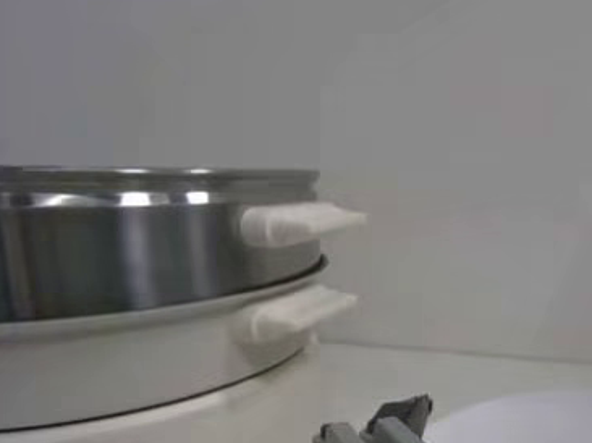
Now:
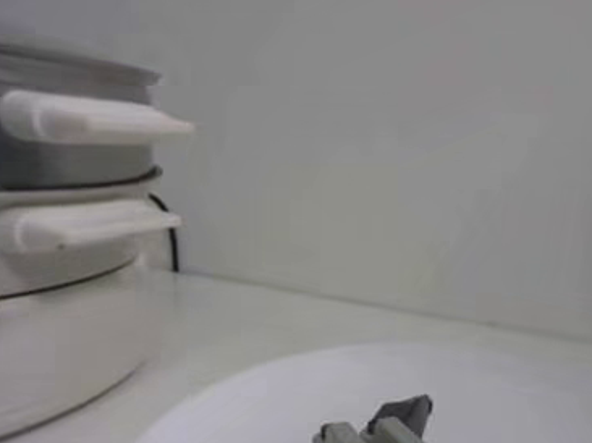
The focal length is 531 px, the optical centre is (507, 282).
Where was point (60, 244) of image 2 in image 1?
[288, 332]
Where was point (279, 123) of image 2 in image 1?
[395, 197]
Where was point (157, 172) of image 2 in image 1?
[325, 259]
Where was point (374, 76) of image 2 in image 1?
[479, 145]
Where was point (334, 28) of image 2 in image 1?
[439, 107]
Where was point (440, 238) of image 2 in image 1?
[553, 286]
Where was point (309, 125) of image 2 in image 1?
[423, 195]
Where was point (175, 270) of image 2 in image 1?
hidden
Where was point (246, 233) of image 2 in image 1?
[370, 300]
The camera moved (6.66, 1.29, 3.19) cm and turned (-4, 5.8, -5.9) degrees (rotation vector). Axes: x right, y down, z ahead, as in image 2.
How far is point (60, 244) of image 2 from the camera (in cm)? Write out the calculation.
Match in image 1: (288, 332)
Lens distortion: small
Corrected for the turn = (288, 332) rotated by (4, -5.8, 5.9) degrees = (221, 270)
Disparity in x = 221 − 60 = 161 px
Pixels from centre = 221 − 507 = -286 px
Depth = (focal length × move right − pixels from centre × move ahead) ÷ disparity = (531 × 6.66 − (-286) × 3.19) ÷ 161 = (3536.46 − (-912.34)) ÷ 161 = 4448.8 ÷ 161 = 27.6 cm
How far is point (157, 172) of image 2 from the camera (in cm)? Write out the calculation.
Match in image 1: (325, 259)
Lens distortion: small
Corrected for the turn = (325, 259) rotated by (4, -5.8, 5.9) degrees = (267, 198)
Disparity in x = 267 − 157 = 110 px
Pixels from centre = 267 − 507 = -240 px
Depth = (focal length × move right − pixels from centre × move ahead) ÷ disparity = (531 × 6.66 − (-240) × 3.19) ÷ 110 = (3536.46 − (-765.6)) ÷ 110 = 4302.06 ÷ 110 = 39.1 cm
